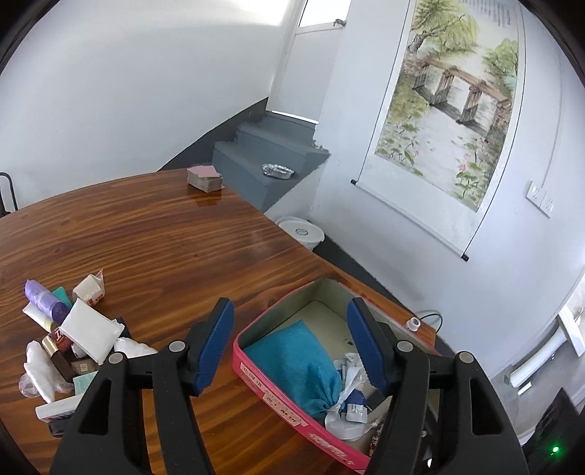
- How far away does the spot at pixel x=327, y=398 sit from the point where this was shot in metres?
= 0.177
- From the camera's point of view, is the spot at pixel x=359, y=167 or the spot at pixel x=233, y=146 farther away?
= spot at pixel x=233, y=146
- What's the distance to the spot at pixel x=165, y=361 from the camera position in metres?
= 0.063
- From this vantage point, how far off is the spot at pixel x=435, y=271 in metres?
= 0.983
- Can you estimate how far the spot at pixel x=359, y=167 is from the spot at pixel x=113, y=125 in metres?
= 1.751
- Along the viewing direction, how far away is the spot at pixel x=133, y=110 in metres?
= 1.134
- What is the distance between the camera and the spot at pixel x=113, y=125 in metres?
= 1.093
